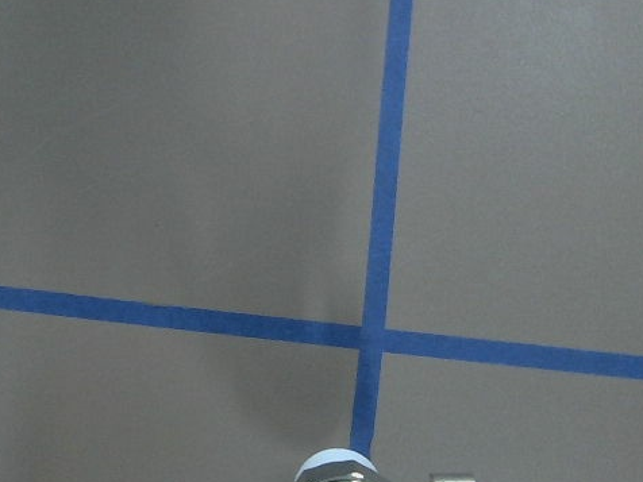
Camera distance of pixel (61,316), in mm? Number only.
272
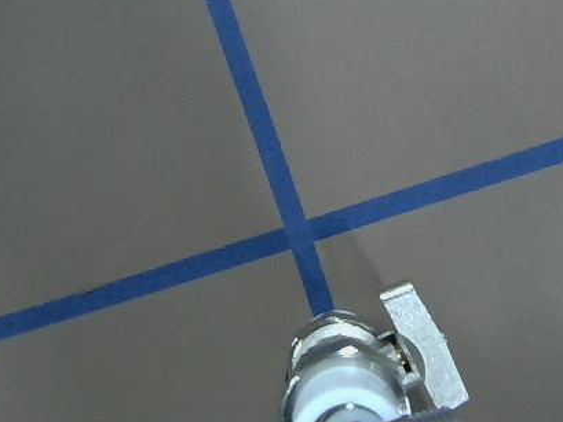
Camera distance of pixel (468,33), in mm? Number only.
257
